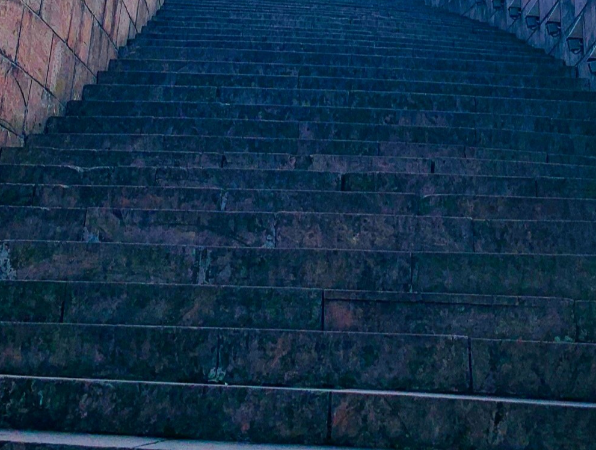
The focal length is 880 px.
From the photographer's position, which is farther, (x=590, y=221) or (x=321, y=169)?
(x=321, y=169)

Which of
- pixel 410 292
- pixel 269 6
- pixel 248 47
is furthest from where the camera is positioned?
pixel 269 6

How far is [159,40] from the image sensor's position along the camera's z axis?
32.9 feet

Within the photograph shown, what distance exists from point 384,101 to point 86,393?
4.57m

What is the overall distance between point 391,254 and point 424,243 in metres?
0.46

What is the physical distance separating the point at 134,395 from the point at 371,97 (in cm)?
457

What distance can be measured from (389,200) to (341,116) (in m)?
1.91

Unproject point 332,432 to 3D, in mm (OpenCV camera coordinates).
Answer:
(132, 780, 3452)

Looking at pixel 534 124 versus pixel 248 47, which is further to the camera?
pixel 248 47

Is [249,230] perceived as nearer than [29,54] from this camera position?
Yes

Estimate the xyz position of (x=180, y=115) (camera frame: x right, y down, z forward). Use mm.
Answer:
(-992, -922, 7423)

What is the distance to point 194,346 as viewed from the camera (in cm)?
394

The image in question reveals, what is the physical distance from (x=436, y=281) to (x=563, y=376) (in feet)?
3.17

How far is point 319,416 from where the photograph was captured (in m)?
3.47

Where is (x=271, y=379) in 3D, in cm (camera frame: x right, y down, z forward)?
(-11, 65, 387)

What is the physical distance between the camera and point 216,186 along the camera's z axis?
588 centimetres

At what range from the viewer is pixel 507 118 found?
712cm

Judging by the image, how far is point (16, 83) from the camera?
6909 millimetres

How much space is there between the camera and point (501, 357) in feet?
12.6

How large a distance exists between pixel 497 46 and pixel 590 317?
6453 millimetres

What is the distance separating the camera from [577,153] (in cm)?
653

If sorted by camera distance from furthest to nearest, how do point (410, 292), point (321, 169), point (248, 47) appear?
1. point (248, 47)
2. point (321, 169)
3. point (410, 292)

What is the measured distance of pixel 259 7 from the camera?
11.7 metres
